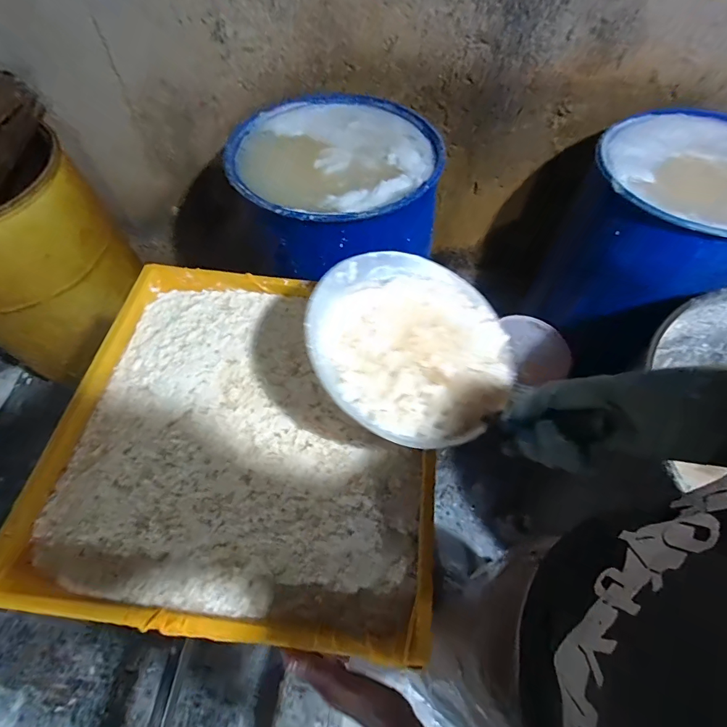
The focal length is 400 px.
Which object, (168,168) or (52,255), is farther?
(168,168)

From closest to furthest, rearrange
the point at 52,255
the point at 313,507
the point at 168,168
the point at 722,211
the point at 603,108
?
the point at 313,507 < the point at 722,211 < the point at 52,255 < the point at 603,108 < the point at 168,168

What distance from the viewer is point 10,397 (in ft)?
5.51

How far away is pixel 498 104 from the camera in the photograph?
4.169ft

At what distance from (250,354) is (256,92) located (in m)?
0.99

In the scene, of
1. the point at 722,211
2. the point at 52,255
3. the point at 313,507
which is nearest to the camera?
the point at 313,507

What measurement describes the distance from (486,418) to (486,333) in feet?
0.48

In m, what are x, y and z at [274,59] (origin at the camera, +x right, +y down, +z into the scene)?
(-0.254, -0.872, 1.160)

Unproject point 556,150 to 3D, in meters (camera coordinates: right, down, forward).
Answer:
(0.671, -0.740, 1.404)

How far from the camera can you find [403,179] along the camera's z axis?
1.02m

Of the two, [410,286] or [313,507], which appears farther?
[410,286]

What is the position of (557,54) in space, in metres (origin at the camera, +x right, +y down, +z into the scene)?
(0.554, -0.883, 1.154)

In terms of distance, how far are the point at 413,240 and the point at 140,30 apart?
0.94 metres

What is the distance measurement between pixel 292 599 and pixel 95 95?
153.7 cm

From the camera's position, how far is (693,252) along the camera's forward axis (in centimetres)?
102.5

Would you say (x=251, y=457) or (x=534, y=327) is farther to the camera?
(x=534, y=327)

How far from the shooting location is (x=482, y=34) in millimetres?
1115

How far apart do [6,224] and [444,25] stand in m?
1.26

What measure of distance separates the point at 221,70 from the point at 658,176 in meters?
1.26

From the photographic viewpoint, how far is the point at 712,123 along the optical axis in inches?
46.73

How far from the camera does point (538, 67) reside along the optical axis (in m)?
1.18

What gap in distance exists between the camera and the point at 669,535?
324 mm

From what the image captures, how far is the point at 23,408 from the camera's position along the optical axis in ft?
5.60
